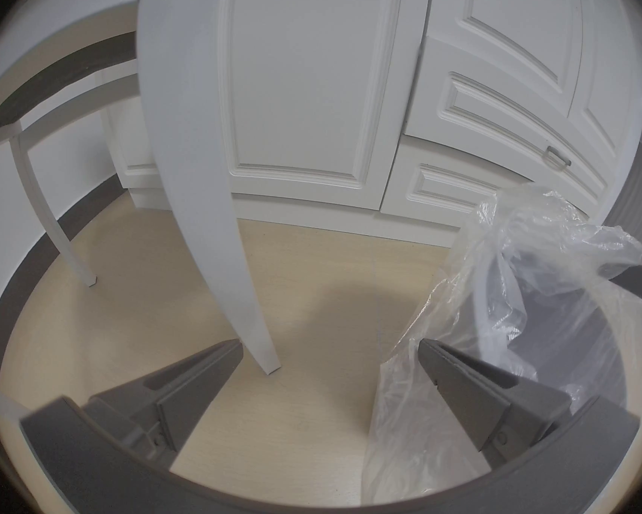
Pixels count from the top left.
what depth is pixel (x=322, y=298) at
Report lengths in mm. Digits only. 361
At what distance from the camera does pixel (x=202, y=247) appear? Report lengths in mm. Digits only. 86
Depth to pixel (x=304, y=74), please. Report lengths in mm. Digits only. 251
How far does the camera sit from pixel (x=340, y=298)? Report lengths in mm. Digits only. 364
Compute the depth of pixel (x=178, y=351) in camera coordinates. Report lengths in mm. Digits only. 258
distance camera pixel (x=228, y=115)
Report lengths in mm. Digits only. 309
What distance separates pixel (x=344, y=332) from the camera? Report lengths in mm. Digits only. 318
